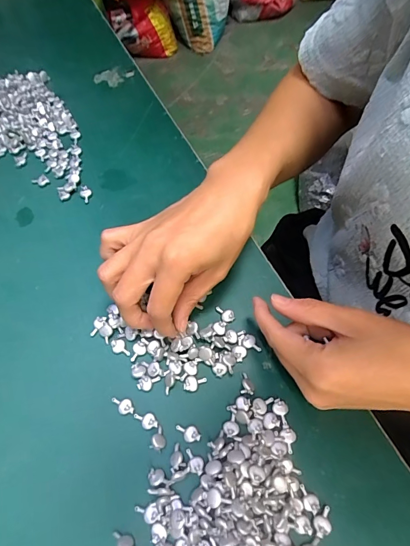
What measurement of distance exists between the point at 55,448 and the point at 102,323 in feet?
0.316

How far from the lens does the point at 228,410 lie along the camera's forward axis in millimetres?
248

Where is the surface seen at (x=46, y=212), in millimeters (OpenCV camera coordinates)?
(-153, -56, 339)

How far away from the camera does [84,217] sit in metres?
0.337

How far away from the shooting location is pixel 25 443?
0.238m

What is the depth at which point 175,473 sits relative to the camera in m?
0.222

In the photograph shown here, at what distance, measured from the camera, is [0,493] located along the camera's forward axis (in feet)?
0.732

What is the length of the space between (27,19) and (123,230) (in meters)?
0.444

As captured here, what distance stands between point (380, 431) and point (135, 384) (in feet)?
0.588

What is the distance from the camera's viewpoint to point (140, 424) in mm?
244

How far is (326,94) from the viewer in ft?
1.091

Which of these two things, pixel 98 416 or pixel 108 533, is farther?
pixel 98 416

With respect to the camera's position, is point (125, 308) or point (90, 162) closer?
point (125, 308)

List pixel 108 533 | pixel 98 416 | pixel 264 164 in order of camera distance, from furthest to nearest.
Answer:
pixel 264 164, pixel 98 416, pixel 108 533

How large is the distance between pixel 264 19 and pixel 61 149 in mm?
1905

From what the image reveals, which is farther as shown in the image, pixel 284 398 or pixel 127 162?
pixel 127 162

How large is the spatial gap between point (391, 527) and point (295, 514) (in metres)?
0.060

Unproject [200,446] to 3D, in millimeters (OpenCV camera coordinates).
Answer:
(-4, 121, 236)

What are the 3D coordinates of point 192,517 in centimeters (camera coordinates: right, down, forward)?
(-0.9, 15.7, 21.3)

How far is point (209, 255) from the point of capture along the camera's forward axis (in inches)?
9.16

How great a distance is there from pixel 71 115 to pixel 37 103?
0.044 m

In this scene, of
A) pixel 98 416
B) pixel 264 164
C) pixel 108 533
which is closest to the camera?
pixel 108 533

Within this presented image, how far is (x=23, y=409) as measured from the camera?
249 millimetres
